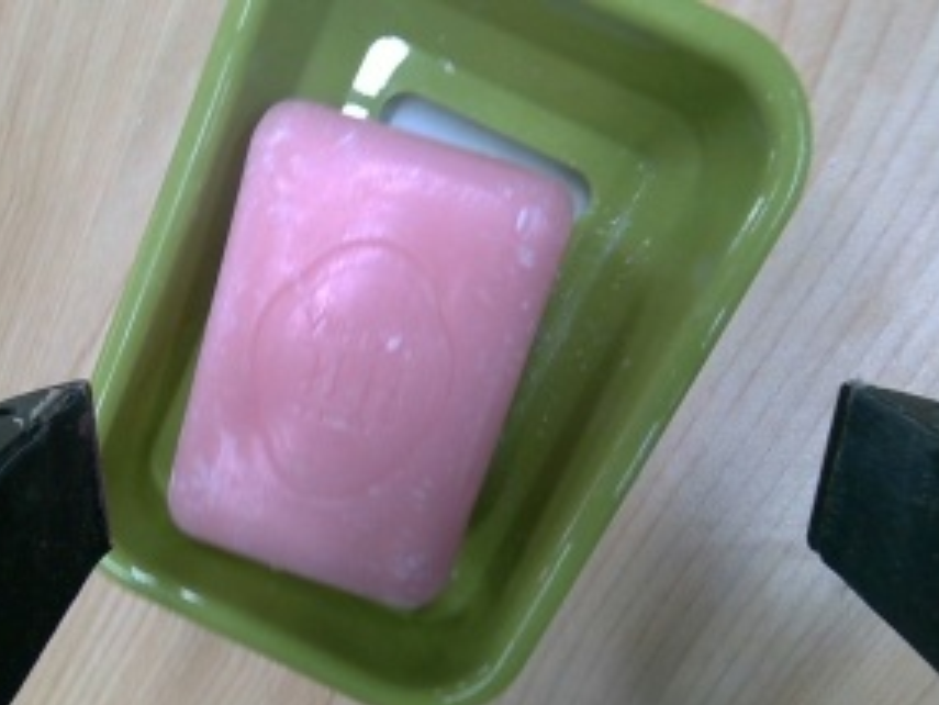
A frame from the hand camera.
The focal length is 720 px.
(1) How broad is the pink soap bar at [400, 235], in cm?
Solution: About 5.0 cm, judging by the image.
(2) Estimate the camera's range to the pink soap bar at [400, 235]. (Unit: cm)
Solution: The camera is 10.7 cm from the pink soap bar at [400, 235].
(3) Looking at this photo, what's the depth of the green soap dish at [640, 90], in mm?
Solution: The green soap dish at [640, 90] sits about 119 mm away.
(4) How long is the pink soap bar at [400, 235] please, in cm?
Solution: 7.2 cm or so.
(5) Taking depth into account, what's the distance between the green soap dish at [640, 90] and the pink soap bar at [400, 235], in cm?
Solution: Looks like 5.0 cm.
